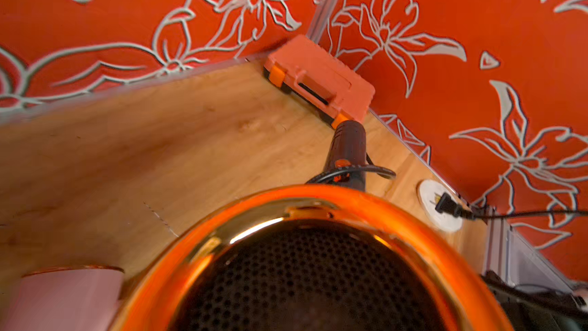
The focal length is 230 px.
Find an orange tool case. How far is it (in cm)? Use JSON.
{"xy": [300, 68], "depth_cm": 55.9}
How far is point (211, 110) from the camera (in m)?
0.45
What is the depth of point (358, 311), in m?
0.07
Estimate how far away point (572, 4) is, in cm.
43.2
